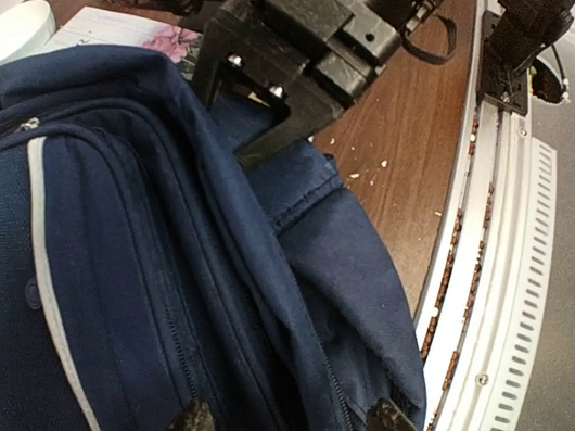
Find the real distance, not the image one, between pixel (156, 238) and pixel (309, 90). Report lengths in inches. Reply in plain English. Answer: The segment joining pixel (156, 238) and pixel (309, 90) has a length of 3.1 inches.
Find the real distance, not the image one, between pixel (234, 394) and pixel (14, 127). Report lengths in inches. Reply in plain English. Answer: The segment joining pixel (234, 394) and pixel (14, 127) has a length of 6.4 inches.
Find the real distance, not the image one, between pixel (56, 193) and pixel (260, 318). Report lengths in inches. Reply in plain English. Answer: The segment joining pixel (56, 193) and pixel (260, 318) has a length of 3.6 inches.
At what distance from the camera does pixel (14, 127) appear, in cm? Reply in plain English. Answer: Pixel (14, 127) sits 14.4 centimeters from the camera.
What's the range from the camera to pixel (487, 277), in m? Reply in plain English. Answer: From where the picture was taken, pixel (487, 277) is about 0.297 meters away.
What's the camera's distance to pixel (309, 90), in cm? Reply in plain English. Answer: The depth of pixel (309, 90) is 13.4 centimeters.
